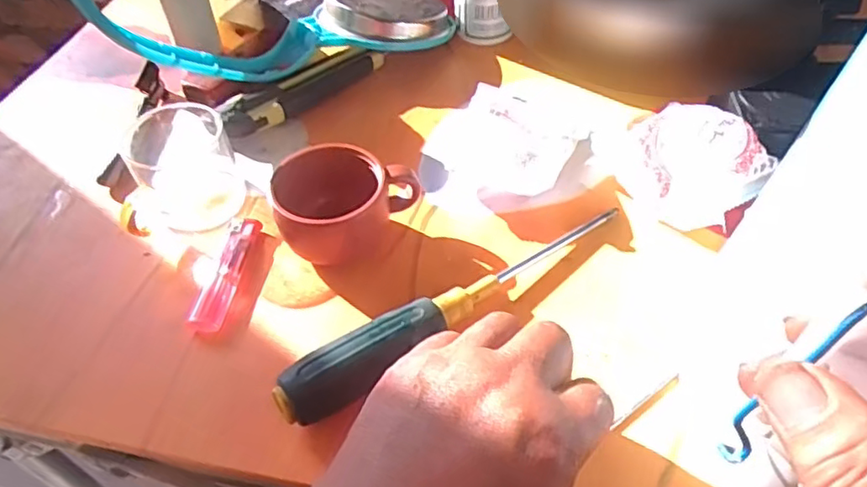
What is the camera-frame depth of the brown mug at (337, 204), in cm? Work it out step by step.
Opposite edges: (270, 195), (422, 195)
True size across the view: about 9.0 cm
Apparent size = 422 - 270 = 152 px
Focal length: about 630 px
Distance = focal length * true size / apparent size = 630 * 9.0 / 152 = 37.3 cm
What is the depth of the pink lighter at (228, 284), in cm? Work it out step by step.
Opposite edges: (253, 219), (200, 334)
True size across the view: about 7.4 cm
Apparent size = sqrt((253 - 200)^2 + (334 - 219)^2) = 127 px
Distance = focal length * true size / apparent size = 630 * 7.4 / 127 = 36.7 cm
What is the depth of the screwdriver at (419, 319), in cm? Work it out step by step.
Opposite edges: (279, 409), (611, 210)
True size across the view: about 20.9 cm
Apparent size = sqrt((611 - 279)^2 + (409 - 210)^2) = 387 px
Distance = focal length * true size / apparent size = 630 * 20.9 / 387 = 34.0 cm
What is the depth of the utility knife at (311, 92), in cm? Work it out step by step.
Opposite edges: (224, 126), (386, 55)
True size across the view: about 13.3 cm
Apparent size = sqrt((386 - 224)^2 + (126 - 55)^2) = 177 px
Distance = focal length * true size / apparent size = 630 * 13.3 / 177 = 47.3 cm
